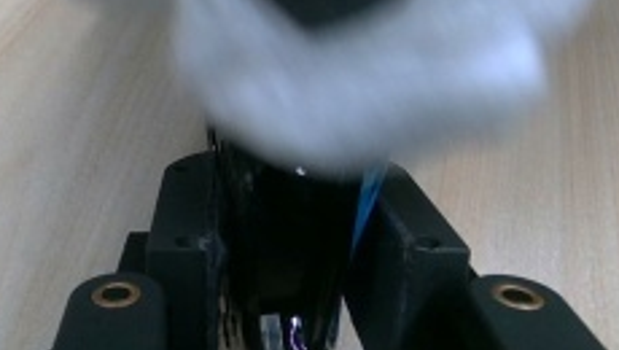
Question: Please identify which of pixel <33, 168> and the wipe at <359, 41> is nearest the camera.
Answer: wipe at <359, 41>

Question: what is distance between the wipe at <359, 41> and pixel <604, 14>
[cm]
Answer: 16.2

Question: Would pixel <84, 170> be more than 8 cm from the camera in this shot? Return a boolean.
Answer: True

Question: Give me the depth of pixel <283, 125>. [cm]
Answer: 6.4

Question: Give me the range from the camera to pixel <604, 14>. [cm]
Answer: 19.5

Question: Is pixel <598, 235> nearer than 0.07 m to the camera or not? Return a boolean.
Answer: False

